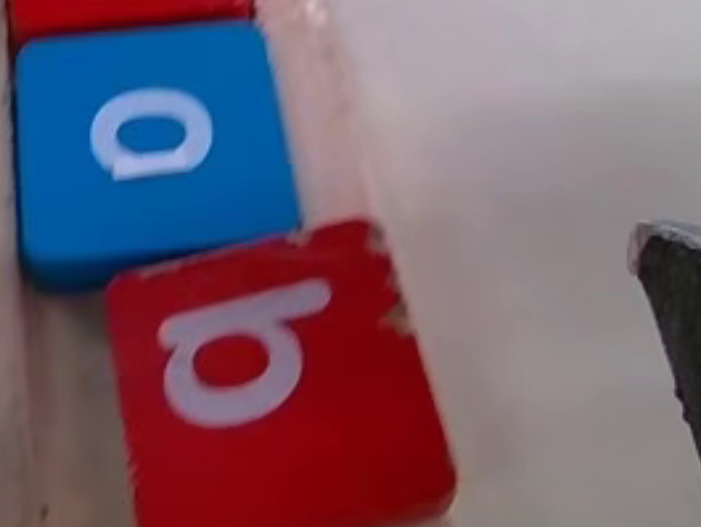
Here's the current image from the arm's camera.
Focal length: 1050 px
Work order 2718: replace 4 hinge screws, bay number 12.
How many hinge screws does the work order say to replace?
The work order says to replace 4 hinge screws.
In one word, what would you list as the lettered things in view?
Tiles
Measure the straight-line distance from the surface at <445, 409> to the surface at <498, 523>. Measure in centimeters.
1.2 centimeters
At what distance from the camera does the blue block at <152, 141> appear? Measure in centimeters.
12.0 centimeters
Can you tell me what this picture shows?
It shows a close-up of colored tiles with pale letters on them beside a whitish surface, with a dark pointed object at the right edge.
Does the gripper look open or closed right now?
Can't tell from this view
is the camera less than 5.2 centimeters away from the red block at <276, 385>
No
